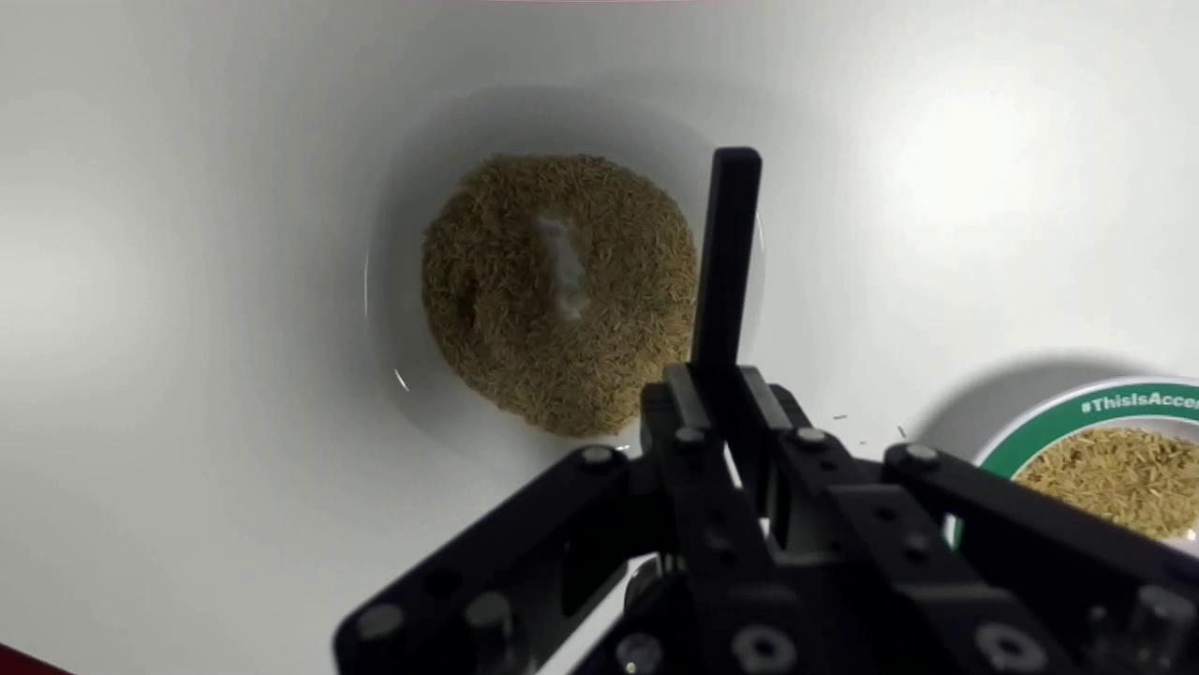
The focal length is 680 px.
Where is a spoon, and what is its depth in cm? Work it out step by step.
Pixel: (728, 258)
Edge pixels: (712, 382), (739, 147)
Apparent size = √((739 - 712)² + (382 - 147)²) = 237 px
Actual size ≈ 5.5 cm
Distance from the camera = focal length · actual size / apparent size = 680 · 5.5 / 237 = 15.8 cm
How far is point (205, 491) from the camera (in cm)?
46.8
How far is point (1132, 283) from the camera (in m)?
0.35
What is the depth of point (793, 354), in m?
0.39
